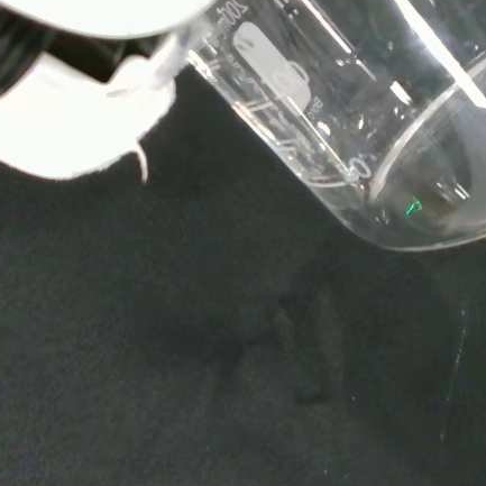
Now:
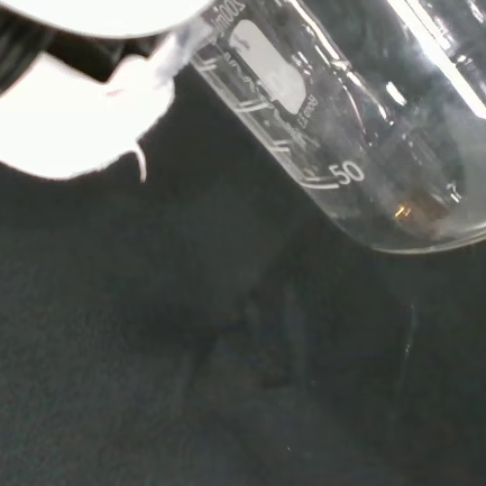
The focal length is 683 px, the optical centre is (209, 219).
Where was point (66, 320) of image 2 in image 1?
[77, 333]
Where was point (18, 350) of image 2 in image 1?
[25, 367]
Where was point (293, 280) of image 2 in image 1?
[327, 285]
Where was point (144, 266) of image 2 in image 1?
[162, 272]
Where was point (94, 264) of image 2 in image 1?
[107, 270]
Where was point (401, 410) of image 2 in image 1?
[450, 428]
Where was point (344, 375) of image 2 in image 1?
[385, 390]
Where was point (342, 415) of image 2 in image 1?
[385, 435]
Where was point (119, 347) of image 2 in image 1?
[136, 362]
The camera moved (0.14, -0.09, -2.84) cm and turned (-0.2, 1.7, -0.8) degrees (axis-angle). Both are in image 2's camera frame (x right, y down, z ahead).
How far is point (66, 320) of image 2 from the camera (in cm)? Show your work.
Match in image 1: (77, 333)
Lens distortion: small
Corrected for the turn = (77, 333) rotated by (0.2, -1.7, 0.8) degrees = (54, 329)
Disparity in x = 54 - 66 = -12 px
Pixels from centre = 54 - 209 = -155 px
Depth = (focal length × move right - pixels from centre × move ahead) / disparity = (683 × 0.14 - (-155) × (-2.84)) / (-12) = (95.62 - 440.2) / (-12) = -344.58 / (-12) = 28.7 cm
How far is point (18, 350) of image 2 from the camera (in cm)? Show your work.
Match in image 1: (25, 367)
Lens distortion: small
Corrected for the turn = (25, 367) rotated by (0.2, -1.7, 0.8) degrees = (1, 363)
Disparity in x = 1 - 18 = -17 px
Pixels from centre = 1 - 209 = -208 px
Depth = (focal length × move right - pixels from centre × move ahead) / disparity = (683 × 0.14 - (-208) × (-2.84)) / (-17) = (95.62 - 590.72) / (-17) = -495.1 / (-17) = 29.1 cm
